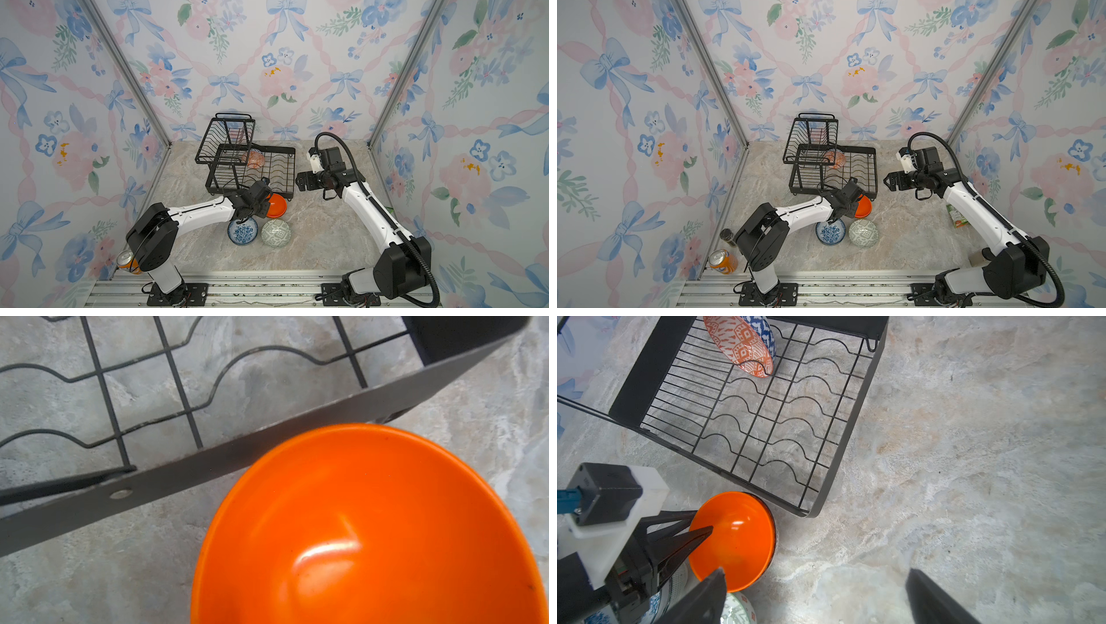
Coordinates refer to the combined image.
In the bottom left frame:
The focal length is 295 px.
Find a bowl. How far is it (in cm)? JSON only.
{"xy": [387, 579], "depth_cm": 12.1}
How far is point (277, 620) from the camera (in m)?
0.116
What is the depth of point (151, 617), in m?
0.161
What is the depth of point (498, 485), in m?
0.167
